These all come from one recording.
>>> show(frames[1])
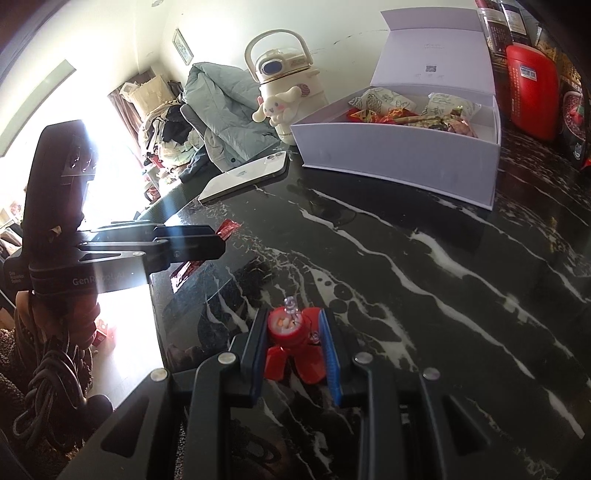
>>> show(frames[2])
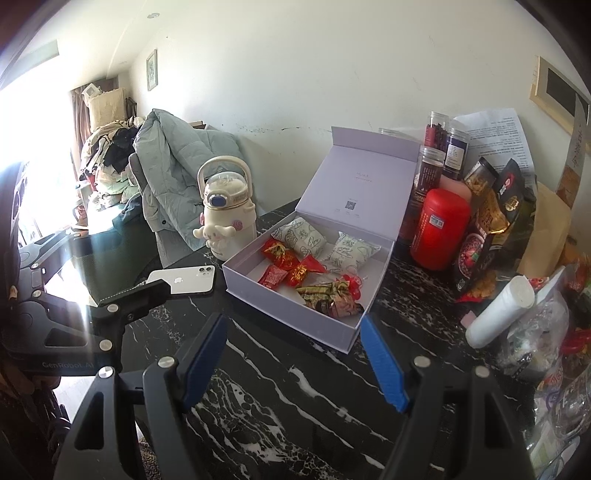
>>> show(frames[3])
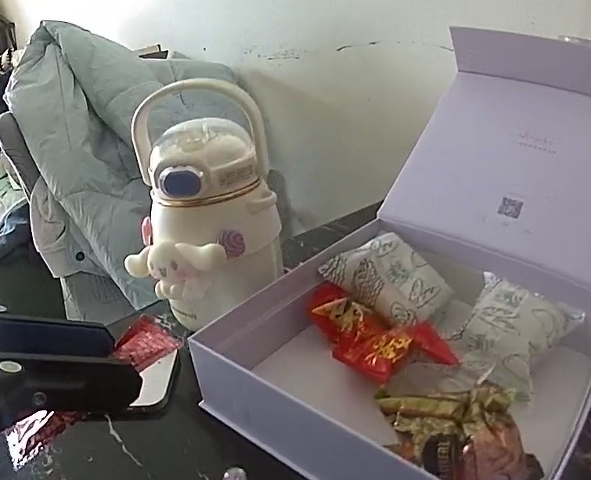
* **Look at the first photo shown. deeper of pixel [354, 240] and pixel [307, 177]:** pixel [307, 177]
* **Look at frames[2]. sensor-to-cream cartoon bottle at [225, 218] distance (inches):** 14.6
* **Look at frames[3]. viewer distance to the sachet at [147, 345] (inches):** 6.7
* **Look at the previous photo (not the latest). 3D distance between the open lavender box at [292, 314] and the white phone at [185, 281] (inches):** 8.6
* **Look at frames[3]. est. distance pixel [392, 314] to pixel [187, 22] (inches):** 40.8
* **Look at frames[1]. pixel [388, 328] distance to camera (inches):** 4.6
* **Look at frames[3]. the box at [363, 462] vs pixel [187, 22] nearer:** box at [363, 462]
